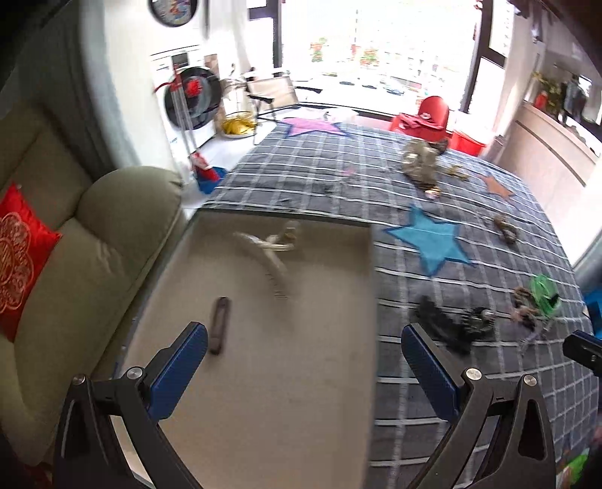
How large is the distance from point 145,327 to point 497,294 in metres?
0.41

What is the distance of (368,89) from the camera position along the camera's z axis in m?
1.69

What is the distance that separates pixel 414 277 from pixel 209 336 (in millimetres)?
223

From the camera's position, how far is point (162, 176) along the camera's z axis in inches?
18.41

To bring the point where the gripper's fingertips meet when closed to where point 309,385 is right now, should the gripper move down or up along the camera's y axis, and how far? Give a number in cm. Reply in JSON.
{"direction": "down", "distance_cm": 7.1}

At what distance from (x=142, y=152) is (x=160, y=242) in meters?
0.60

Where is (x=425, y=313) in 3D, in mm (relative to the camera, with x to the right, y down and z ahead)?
(124, 57, 209)

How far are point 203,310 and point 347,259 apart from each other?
0.526 feet

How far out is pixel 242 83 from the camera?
1.35 meters

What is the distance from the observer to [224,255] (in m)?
0.25

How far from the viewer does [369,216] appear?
0.30 meters

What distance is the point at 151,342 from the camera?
0.18 m

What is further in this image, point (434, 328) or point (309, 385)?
point (434, 328)

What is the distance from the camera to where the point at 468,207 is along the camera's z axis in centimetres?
33.1

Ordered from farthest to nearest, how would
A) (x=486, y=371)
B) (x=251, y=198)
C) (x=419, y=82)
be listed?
(x=419, y=82), (x=251, y=198), (x=486, y=371)

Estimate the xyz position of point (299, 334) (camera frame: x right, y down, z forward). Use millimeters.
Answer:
(-4, 69, 200)

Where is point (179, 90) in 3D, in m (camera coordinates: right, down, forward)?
(-0.591, -0.797, 0.773)

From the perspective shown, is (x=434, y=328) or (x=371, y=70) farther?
(x=371, y=70)

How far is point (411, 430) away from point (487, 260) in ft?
0.83

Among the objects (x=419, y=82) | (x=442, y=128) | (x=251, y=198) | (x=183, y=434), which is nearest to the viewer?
(x=183, y=434)

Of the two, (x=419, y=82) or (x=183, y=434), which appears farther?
(x=419, y=82)

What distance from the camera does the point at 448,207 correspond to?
32.7 centimetres

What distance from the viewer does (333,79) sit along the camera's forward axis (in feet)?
5.46

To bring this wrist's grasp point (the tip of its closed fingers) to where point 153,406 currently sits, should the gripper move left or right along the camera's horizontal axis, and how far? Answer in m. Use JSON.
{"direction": "left", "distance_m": 0.049}

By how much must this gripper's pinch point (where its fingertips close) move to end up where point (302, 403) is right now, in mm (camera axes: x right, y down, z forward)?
(0, 83, 30)

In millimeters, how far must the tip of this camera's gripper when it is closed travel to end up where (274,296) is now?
97

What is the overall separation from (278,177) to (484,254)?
1.120 feet
